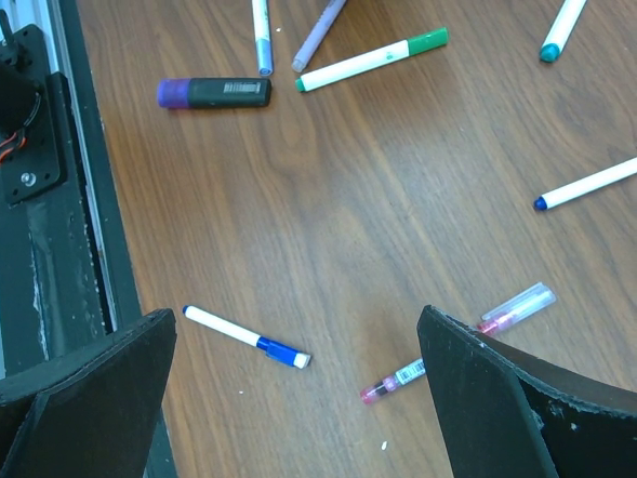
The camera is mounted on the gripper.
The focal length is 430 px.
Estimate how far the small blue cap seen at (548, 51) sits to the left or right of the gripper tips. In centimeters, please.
18 centimeters to the right
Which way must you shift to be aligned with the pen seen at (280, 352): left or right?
left
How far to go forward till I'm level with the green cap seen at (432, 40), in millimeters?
approx. 260 millimeters
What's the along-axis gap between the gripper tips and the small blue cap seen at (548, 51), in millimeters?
approx. 224 millimeters
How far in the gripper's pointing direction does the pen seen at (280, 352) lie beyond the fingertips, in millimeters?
approx. 68 millimeters
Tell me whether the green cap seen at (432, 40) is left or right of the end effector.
right
